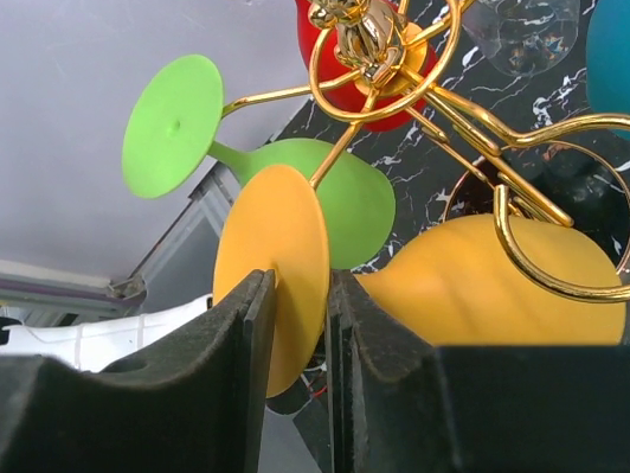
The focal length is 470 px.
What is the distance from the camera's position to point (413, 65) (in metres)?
0.183

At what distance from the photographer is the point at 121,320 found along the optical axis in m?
0.404

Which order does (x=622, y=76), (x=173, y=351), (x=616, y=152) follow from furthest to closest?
(x=616, y=152) > (x=622, y=76) > (x=173, y=351)

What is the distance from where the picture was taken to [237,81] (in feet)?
1.937

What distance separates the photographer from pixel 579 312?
0.171 m

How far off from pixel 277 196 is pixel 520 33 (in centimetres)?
21.4

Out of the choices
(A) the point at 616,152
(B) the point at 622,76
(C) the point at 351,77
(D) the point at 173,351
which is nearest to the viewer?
(D) the point at 173,351

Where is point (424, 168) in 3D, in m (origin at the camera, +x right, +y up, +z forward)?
(0.115, 0.071, 0.486)

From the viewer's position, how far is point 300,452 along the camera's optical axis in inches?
19.44

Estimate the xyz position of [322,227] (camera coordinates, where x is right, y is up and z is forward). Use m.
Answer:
(0.002, 0.003, 0.135)

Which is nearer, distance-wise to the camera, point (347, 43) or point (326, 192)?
point (347, 43)

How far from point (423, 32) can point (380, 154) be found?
1.124 ft

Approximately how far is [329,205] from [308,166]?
0.027 metres

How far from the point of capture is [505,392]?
0.104ft

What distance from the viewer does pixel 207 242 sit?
66.0 cm

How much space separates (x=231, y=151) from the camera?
0.840ft

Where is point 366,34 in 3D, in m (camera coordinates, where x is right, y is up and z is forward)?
(0.019, 0.074, 0.169)

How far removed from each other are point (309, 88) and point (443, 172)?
0.302 m

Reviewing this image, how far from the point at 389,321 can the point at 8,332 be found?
418 millimetres

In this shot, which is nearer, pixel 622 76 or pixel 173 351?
pixel 173 351

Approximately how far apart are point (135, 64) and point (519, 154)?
0.413 metres

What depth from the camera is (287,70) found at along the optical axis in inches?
24.18

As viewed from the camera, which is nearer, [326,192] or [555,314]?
[555,314]
